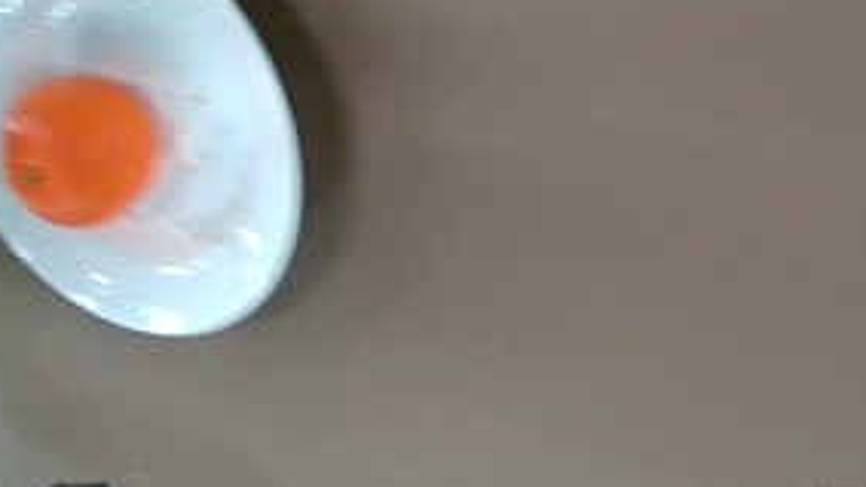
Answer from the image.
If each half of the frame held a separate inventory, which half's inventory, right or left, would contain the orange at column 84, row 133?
Left.
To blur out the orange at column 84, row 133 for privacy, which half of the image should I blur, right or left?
Left.
